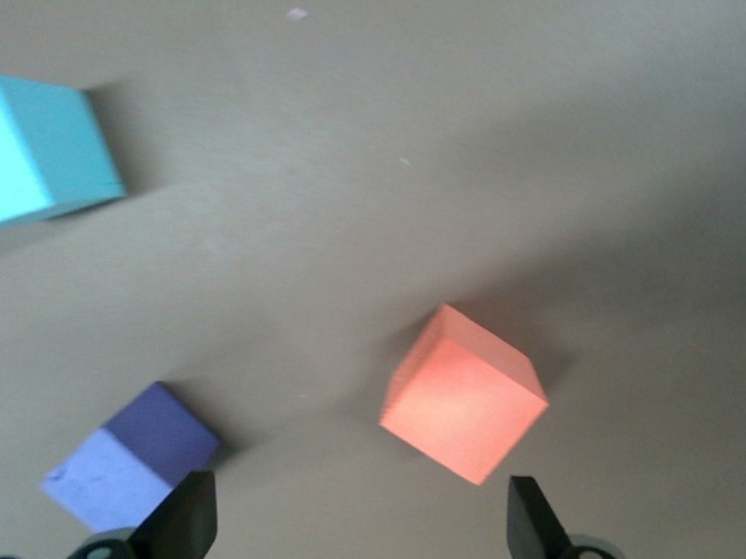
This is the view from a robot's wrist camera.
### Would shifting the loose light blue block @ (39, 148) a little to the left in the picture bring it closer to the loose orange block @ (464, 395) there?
no

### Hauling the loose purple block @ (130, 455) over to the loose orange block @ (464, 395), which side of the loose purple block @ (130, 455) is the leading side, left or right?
right

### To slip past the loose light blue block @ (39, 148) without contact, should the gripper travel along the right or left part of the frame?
right

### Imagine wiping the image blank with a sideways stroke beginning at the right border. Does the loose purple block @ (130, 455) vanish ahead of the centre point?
no

